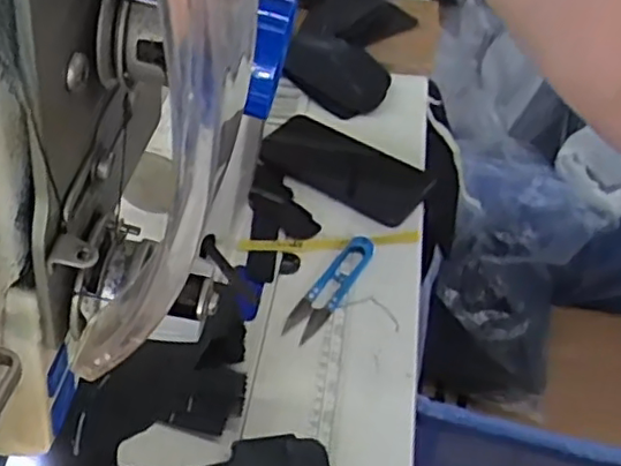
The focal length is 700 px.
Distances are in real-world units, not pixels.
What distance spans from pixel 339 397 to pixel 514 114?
26.70 inches

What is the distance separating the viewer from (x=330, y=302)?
0.55m

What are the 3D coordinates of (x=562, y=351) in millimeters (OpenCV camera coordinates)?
(350, 164, 991)

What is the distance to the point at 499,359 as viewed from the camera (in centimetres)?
87.6

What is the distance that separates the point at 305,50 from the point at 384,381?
382mm

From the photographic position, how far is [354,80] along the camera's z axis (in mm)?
734

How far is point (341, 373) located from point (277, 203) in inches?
6.92

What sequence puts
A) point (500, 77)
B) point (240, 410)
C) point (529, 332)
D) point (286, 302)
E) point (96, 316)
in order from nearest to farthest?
point (96, 316), point (240, 410), point (286, 302), point (529, 332), point (500, 77)

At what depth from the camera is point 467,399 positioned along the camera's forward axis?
0.91m

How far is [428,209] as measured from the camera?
62.5cm

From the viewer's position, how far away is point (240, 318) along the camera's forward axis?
524 millimetres

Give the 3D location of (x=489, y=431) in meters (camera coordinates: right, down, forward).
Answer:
(0.171, 0.191, 0.683)

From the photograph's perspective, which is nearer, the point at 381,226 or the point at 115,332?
the point at 115,332

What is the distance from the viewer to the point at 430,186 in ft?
2.11

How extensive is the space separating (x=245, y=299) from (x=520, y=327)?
45.9 cm

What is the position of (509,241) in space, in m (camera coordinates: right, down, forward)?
(0.241, 0.010, 0.861)

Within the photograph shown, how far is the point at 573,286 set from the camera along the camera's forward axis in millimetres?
1006

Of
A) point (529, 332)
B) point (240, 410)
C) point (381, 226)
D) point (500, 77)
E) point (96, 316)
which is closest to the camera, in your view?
point (96, 316)

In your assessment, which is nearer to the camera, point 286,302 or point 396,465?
point 396,465

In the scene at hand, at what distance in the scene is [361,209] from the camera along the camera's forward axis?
62.6 cm

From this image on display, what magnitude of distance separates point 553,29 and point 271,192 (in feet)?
0.90

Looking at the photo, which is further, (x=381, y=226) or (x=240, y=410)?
(x=381, y=226)

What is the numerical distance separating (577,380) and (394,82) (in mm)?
469
